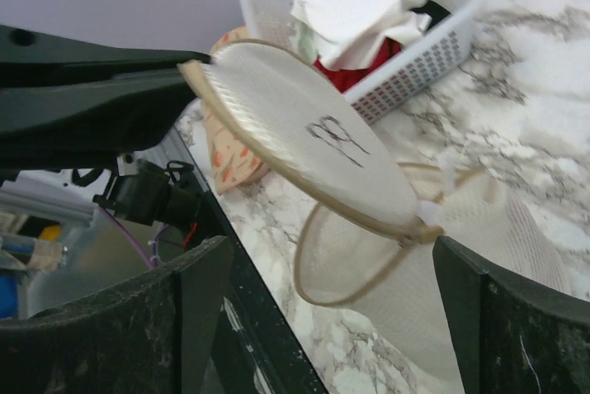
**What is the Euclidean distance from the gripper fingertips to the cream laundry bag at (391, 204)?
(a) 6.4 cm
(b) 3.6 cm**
a

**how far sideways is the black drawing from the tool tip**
right 0.1 cm

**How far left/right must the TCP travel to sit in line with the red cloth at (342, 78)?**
right 0.6 cm

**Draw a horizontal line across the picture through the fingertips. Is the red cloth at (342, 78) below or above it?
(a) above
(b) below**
a

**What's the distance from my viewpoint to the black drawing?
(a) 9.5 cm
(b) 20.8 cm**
b

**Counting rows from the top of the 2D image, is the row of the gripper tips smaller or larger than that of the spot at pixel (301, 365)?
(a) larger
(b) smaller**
b

